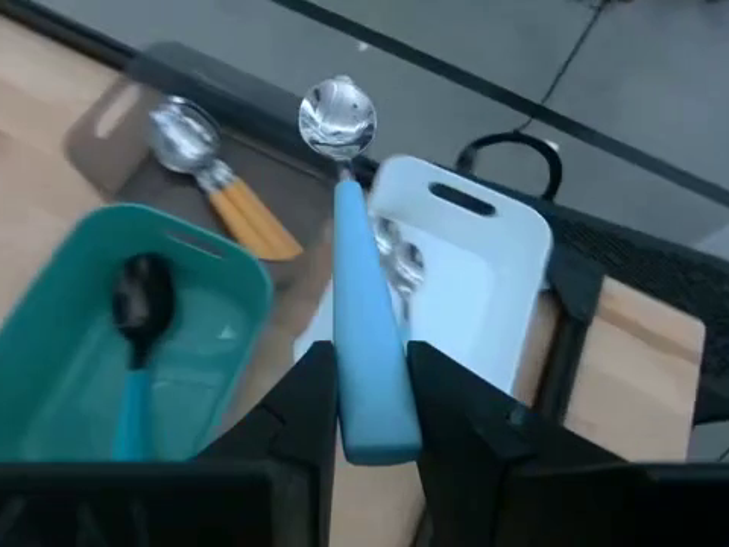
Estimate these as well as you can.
How far away does the light-blue handle seen at <368, 398> sit from the point where this was shot? 3.5 inches from the camera.
Need to know the nearer one: point <325, 239> or point <272, 63>. Point <325, 239> sits closer.
Out of the white bin seen at <479, 289> and point <362, 476>, which one is the farther away? The farther one is the white bin seen at <479, 289>.
